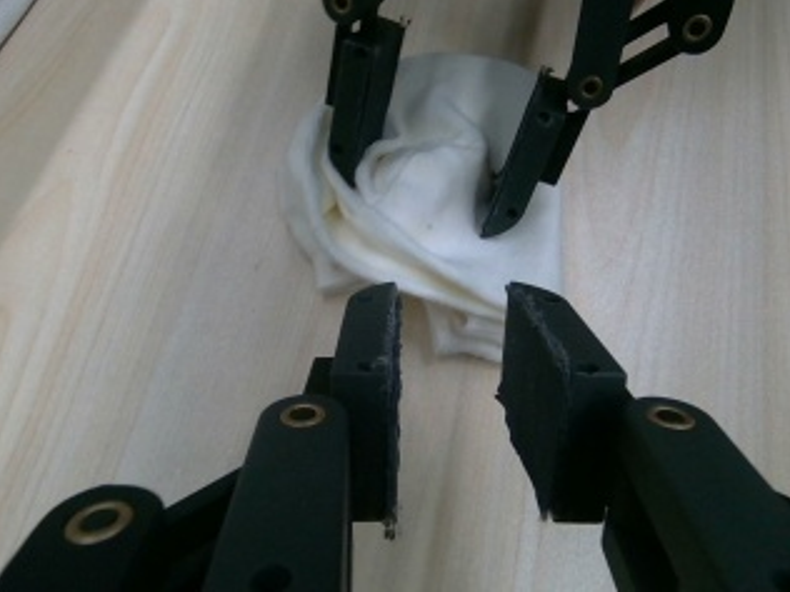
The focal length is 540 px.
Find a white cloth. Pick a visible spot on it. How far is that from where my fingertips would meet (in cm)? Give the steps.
Where the fingertips would meet: pixel (451, 328), depth ≈ 11.4 cm
White cloth: pixel (388, 231), depth ≈ 13.0 cm
Forward = object depth − fingertip depth = 13.0 − 11.4 = 1.6 cm
Right of the fingertips ≈ -1.3 cm
Down from the fingertips ≈ -2.2 cm
Distance = √(forward² + right² + down²) = √(1.6² + (-1.3)² + (-2.2)²) = 3.0 cm
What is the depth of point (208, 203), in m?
0.166
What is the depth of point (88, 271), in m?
0.157
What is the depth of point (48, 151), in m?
0.171
